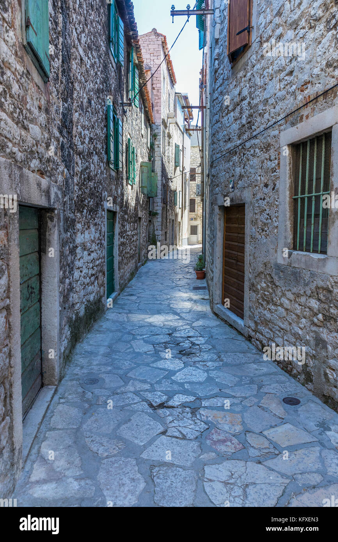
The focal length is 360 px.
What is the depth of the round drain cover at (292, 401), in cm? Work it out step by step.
Edges: (282, 401), (300, 401)
Actual size ~ 17.4 cm
Size in pixels = 300 - 282 = 18 px
Depth = focal length * actual size / size in pixels = 360 * 17.4 / 18 = 348.0 cm
